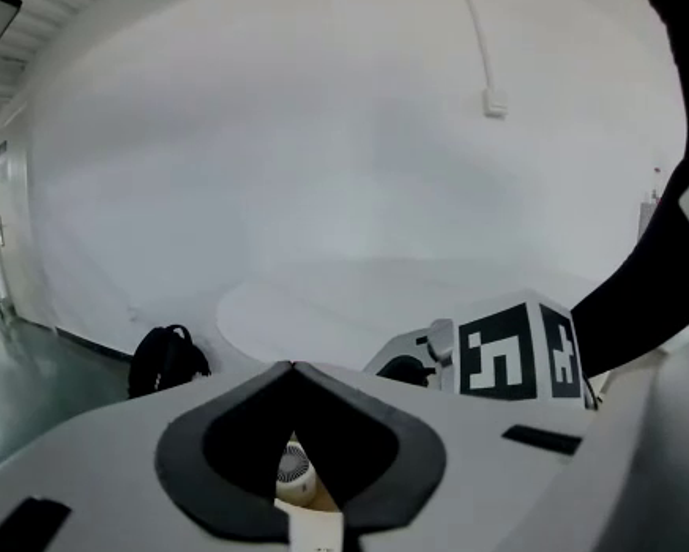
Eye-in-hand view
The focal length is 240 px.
**Question:** So how far away from us is pixel (x=232, y=152) in this picture? Give it in centimeters.
**Answer:** ~73.0 cm

**Question:** From the viewpoint of this shot, is the black bag at (x=166, y=357) under 130 cm away? Yes or no?
**Answer:** yes

**Question:** quick q: pixel (x=333, y=85) farther from cam than pixel (x=484, y=218)? Yes or no?
**Answer:** no

**Question:** Give me the depth of pixel (x=417, y=160). Give it in centimeters.
**Answer:** ~73.6 cm

**Question:** distance from the black bag at (x=166, y=357) to pixel (x=232, y=152)? Give it in centimeters.
**Answer:** ~86.2 cm

**Question:** Guess how far pixel (x=417, y=93) is from the lens. Give it in centimeters.
**Answer:** ~65.7 cm

